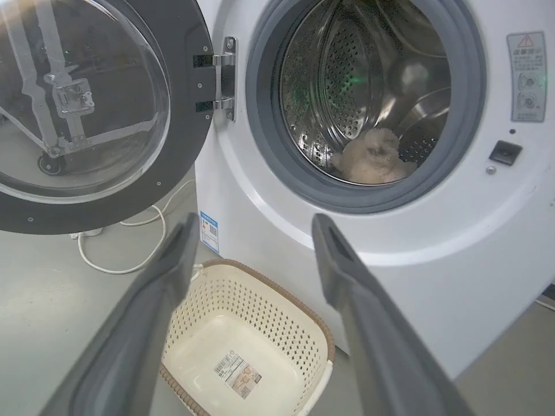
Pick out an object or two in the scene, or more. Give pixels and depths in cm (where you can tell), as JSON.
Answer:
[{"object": "white cable", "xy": [120, 272]}, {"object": "cream perforated basket", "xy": [225, 300], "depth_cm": 63.0}, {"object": "washing machine door", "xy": [45, 98], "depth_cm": 29.6}, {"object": "white washing machine", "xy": [457, 248], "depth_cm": 36.8}]

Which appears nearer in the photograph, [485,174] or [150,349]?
[150,349]

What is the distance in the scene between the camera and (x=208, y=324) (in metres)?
0.623

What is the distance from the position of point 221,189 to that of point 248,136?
150 millimetres

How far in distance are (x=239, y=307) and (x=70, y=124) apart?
0.480m

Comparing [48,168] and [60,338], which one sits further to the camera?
[60,338]

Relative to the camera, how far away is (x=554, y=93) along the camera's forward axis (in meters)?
0.270

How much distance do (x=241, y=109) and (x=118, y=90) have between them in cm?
23.3

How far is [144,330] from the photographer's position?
64 millimetres

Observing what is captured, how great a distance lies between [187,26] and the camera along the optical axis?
404 millimetres

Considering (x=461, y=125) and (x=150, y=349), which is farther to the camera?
(x=461, y=125)

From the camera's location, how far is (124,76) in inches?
12.93

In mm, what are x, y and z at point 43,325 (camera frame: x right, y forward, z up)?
(-529, 572, -267)

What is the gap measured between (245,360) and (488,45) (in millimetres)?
614

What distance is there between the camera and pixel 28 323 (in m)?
0.568

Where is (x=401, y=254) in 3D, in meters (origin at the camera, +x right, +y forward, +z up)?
(0.180, 0.431, -0.068)

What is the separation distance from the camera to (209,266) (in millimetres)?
571

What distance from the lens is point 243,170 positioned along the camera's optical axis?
58.1 centimetres
